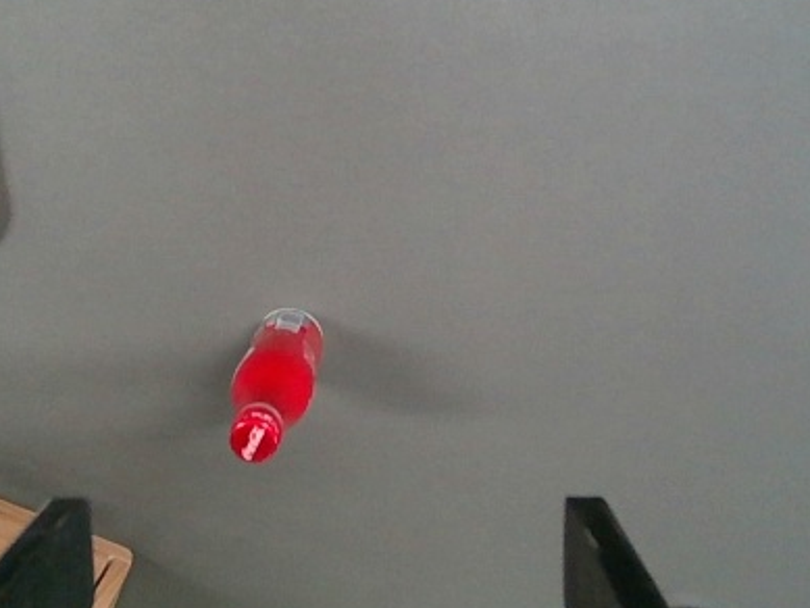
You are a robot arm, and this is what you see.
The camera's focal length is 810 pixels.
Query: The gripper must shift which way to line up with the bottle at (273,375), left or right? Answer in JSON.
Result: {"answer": "left"}
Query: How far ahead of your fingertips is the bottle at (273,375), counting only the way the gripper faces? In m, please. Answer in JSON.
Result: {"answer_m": 0.344}
